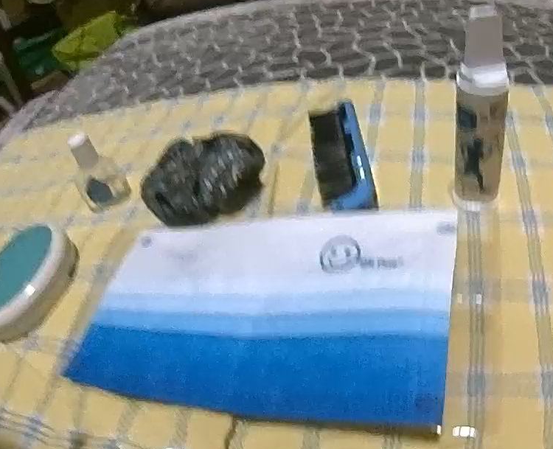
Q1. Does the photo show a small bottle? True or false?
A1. true

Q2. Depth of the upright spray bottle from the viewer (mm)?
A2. 177 mm

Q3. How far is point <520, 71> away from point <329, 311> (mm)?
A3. 276 mm

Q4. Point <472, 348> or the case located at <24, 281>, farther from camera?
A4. the case located at <24, 281>

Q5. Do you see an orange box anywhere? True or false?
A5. false

